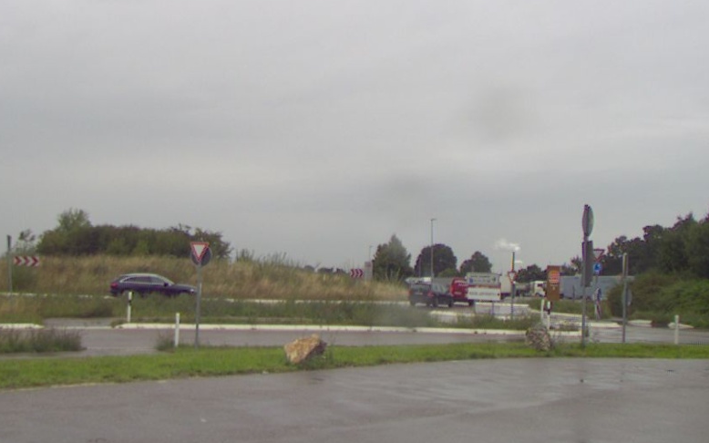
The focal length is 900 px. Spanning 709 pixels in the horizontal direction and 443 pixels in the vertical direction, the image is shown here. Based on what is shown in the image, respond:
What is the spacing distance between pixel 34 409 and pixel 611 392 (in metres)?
7.29

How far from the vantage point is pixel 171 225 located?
234 feet

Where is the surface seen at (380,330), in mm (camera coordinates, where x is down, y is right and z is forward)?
(4007, 872, 34667)

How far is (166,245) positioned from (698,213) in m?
36.6

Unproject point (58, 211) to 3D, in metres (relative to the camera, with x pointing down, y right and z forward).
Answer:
(-0.81, -24.76, 73.11)

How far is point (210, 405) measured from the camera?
30.2ft

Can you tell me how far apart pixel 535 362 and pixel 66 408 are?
29.3 ft

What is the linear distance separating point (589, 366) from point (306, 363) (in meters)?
4.75

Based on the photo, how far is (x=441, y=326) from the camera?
36289 mm

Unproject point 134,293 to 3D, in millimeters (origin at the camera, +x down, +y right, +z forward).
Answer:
(3083, -9769, 39037)

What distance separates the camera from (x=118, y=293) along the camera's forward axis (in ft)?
127

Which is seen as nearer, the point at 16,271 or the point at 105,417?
the point at 105,417

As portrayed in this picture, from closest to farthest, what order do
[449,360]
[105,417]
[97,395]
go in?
1. [105,417]
2. [97,395]
3. [449,360]

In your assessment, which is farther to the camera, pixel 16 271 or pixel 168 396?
pixel 16 271

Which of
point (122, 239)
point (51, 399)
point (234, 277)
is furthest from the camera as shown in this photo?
point (122, 239)

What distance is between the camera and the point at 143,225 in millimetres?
69177

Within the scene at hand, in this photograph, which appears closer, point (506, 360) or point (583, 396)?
point (583, 396)

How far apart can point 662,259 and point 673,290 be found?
318 inches

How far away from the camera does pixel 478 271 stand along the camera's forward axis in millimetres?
48162

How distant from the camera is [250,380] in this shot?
1130 centimetres

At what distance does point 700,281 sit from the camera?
53665 millimetres

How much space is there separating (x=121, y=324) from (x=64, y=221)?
44.0 m

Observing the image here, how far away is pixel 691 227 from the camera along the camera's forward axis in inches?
2521
